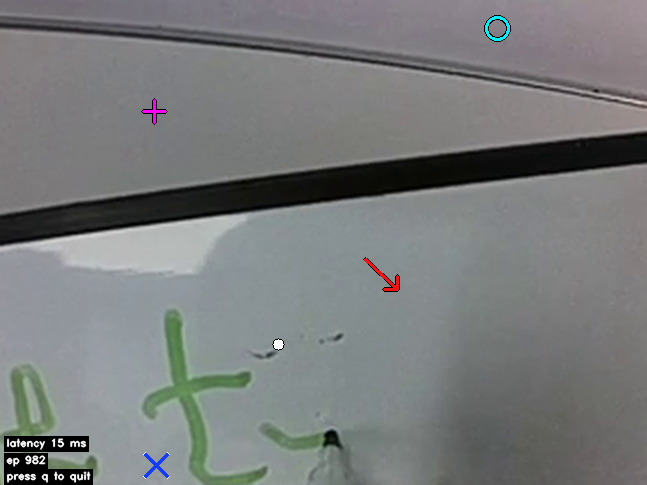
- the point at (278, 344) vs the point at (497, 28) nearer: the point at (278, 344)
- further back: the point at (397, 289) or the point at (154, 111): the point at (154, 111)
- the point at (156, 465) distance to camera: 15cm
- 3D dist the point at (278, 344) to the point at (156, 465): 4cm
